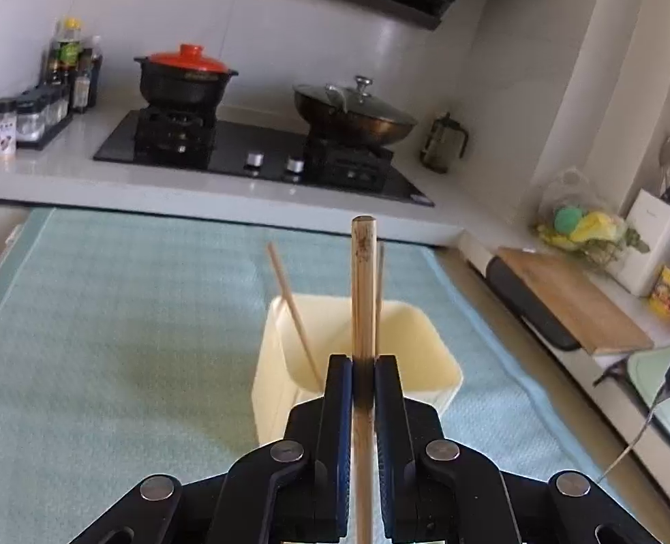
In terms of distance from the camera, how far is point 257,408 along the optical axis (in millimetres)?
404

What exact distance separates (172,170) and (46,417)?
0.53 meters

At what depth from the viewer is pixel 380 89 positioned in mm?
1253

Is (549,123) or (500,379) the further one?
(549,123)

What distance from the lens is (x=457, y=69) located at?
1267 mm

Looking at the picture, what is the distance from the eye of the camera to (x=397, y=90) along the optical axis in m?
1.26

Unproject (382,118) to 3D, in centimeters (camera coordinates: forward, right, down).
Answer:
(89.1, 10.2, -34.0)

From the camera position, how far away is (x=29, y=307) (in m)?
0.42

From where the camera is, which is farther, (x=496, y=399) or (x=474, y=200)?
(x=474, y=200)

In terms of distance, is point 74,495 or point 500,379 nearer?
point 74,495

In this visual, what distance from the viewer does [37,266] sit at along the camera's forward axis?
487mm

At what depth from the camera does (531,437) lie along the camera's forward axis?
47.7 centimetres

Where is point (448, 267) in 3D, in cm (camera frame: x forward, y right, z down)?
(84.7, 23.3, -0.9)

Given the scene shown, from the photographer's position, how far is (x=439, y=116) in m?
1.33

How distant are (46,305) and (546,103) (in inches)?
44.99

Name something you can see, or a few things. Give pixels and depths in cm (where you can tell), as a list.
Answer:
- teal mat [103, 356]: 41.2 cm
- cream utensil box [434, 349]: 39.6 cm
- wooden chopstick [364, 288]

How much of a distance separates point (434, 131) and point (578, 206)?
0.55m

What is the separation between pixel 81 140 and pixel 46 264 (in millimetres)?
398
